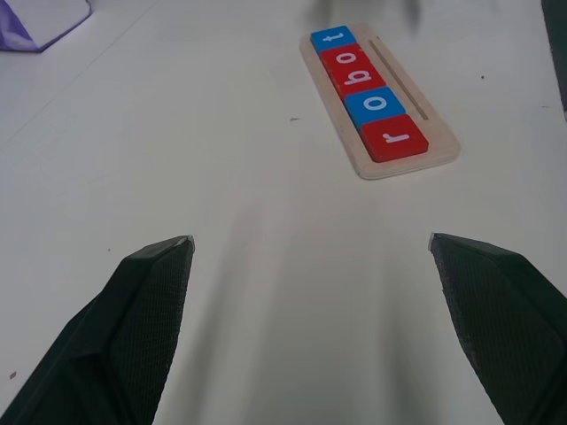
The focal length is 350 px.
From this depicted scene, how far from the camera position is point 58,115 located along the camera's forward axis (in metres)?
0.27

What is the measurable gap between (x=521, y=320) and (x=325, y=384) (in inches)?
3.34

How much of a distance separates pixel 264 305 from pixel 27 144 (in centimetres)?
22.5

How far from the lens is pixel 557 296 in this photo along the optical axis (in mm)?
64

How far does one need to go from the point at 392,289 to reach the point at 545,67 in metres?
0.20

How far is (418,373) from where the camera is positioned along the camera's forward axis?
0.13 meters

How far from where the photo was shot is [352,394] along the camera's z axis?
0.13 meters

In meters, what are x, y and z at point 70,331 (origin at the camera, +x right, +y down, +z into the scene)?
(-0.038, 0.021, 0.062)

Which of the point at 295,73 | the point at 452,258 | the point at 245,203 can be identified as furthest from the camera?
the point at 295,73

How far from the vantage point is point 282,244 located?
0.17 m

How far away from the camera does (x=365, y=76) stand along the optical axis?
0.780ft

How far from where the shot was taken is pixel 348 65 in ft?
0.81

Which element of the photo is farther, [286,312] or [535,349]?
[286,312]

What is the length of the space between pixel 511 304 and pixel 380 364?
77 millimetres

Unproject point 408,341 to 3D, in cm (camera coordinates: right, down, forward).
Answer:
(5.0, 4.9, 13.7)

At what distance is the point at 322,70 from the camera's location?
10.08 inches

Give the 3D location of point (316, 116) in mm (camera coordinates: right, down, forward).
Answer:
(22, -65, 226)

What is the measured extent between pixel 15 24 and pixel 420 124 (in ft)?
1.23

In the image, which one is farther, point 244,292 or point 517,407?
point 244,292

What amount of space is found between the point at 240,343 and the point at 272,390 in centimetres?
2.3

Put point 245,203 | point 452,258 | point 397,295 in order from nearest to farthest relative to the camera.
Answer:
point 452,258
point 397,295
point 245,203

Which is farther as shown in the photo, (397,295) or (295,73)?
(295,73)

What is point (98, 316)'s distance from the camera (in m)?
0.06
